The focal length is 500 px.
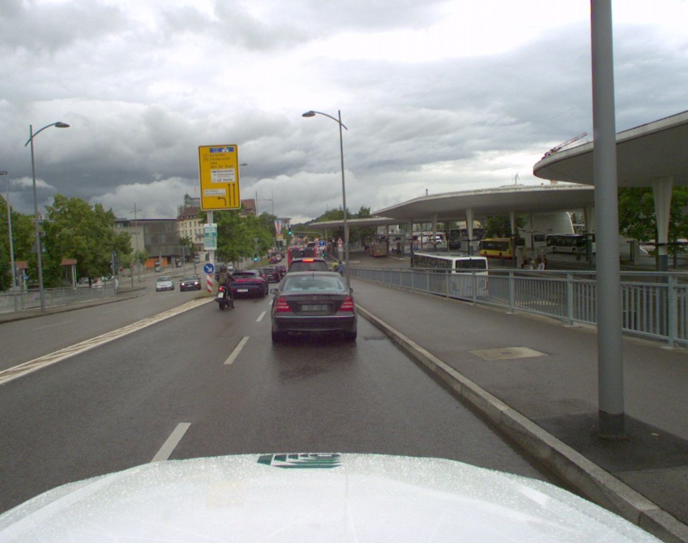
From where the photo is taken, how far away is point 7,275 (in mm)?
22918

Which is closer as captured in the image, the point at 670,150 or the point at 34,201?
the point at 670,150

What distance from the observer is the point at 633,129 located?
51.2ft

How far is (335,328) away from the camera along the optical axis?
30.3 ft

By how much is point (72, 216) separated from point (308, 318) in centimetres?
5693

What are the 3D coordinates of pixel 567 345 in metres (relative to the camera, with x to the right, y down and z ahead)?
(3.10, 1.03, 7.56)

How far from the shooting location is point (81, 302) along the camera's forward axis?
30.5m

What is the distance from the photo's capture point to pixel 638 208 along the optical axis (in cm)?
3675

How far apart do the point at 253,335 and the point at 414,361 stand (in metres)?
4.17

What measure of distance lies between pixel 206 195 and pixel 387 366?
23.2 m

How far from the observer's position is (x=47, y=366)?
7.48m

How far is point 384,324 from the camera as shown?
11414 millimetres

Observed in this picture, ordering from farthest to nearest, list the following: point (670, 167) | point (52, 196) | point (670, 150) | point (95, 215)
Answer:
point (95, 215) → point (52, 196) → point (670, 167) → point (670, 150)

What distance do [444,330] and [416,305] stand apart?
5523 millimetres

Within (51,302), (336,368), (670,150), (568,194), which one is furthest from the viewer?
(568,194)

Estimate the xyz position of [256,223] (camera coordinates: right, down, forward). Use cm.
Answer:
(-1227, -642, 6780)

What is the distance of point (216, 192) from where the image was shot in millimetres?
28566

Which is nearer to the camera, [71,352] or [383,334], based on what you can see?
[71,352]

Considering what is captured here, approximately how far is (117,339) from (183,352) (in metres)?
2.71

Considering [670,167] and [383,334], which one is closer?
[383,334]

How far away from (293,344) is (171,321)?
589 centimetres

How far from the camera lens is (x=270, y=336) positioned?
10.7m

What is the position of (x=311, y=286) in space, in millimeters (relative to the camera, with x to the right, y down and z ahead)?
(-693, 296, 9931)
